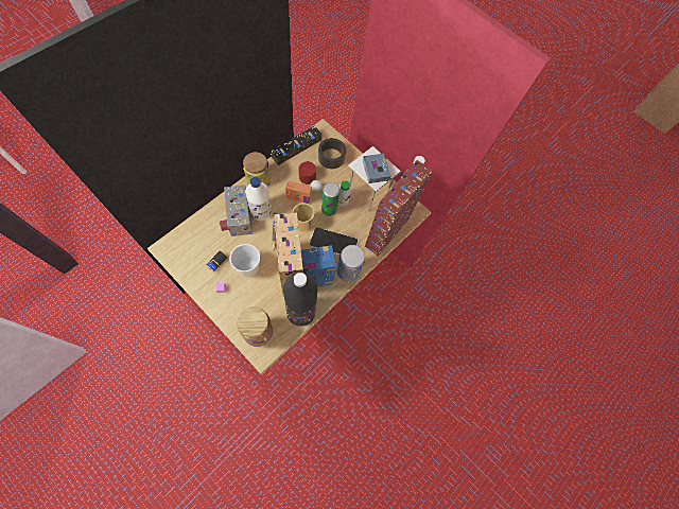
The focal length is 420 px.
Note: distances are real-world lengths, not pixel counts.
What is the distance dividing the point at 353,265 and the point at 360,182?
391 mm

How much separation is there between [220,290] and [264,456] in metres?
1.049

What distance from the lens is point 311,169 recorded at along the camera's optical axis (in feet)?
4.660

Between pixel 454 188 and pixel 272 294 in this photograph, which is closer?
pixel 272 294

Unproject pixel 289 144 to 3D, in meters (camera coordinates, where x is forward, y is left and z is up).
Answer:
(1.469, 0.176, 0.384)

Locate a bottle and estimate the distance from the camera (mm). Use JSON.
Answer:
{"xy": [300, 298], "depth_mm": 1035}

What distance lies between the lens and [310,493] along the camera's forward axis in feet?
6.160

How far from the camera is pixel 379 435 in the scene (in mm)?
1992

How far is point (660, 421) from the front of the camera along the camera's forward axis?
2.118 meters

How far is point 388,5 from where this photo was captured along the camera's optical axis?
4.129 ft

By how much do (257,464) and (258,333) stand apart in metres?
1.100

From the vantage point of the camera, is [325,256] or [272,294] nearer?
[325,256]

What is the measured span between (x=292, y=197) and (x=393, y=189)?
417 mm

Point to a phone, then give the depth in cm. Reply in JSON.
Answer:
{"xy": [331, 238], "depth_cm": 137.6}

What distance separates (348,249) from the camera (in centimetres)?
122.6

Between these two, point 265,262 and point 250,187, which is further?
point 265,262

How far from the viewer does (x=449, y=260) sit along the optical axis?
2370 millimetres

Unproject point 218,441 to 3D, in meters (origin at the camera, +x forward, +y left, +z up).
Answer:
(1.929, 0.558, -0.861)

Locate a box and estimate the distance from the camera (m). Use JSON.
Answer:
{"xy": [376, 168], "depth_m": 1.284}

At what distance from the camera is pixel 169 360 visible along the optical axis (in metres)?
2.049
